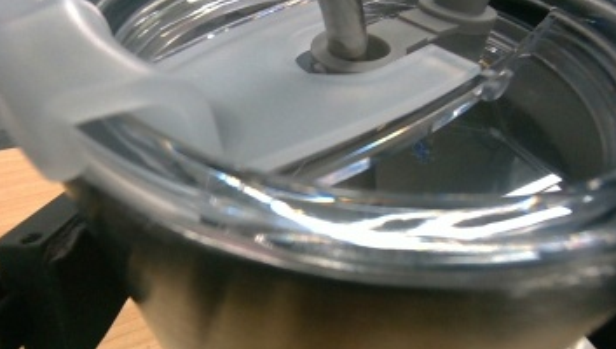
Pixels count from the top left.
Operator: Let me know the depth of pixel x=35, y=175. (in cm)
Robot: about 39.1cm
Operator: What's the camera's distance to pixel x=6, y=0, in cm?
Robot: about 129.0cm
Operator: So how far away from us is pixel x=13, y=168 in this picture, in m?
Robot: about 0.395m
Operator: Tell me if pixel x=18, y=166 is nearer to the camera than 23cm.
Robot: no
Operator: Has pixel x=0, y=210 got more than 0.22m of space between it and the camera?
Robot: yes
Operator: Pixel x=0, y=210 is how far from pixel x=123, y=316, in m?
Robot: about 0.179m
